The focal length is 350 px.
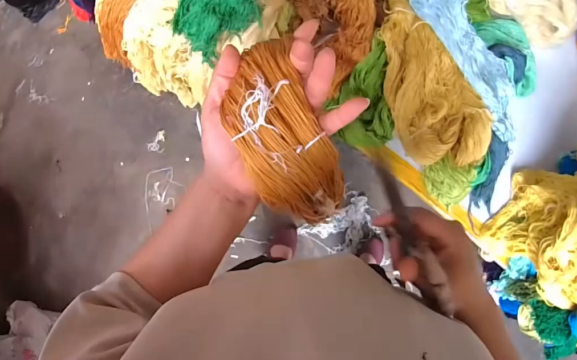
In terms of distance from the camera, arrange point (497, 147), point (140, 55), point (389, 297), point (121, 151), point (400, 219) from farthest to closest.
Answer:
point (121, 151) → point (140, 55) → point (497, 147) → point (400, 219) → point (389, 297)

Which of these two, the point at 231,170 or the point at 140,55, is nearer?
the point at 231,170

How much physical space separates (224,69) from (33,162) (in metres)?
1.633

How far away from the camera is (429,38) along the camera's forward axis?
23.65 inches

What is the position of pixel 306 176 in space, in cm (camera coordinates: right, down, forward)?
(1.4, -0.3, 29.0)

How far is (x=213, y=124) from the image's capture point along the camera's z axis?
0.296 meters

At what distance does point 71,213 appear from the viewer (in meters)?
1.385

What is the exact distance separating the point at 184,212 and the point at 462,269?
26.7 centimetres

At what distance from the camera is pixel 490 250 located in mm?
696

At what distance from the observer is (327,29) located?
0.721m

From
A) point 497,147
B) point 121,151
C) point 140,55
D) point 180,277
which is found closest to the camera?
point 180,277

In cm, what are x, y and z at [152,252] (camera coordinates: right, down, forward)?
(-13.3, 7.1, 32.1)

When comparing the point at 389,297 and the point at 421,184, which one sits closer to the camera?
the point at 389,297

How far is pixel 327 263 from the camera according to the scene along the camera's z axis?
30.3cm

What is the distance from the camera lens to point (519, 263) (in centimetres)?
67.3

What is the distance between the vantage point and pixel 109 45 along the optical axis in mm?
735

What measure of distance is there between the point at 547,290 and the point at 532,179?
268mm

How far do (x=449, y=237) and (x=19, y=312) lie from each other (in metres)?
1.680

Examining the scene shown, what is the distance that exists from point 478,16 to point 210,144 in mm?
763

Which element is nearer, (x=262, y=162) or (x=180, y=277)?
(x=262, y=162)

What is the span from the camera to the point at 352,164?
1.361 metres

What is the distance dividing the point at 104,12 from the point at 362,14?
1.887 feet

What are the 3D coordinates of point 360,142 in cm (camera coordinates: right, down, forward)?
(14.8, -7.7, 71.5)
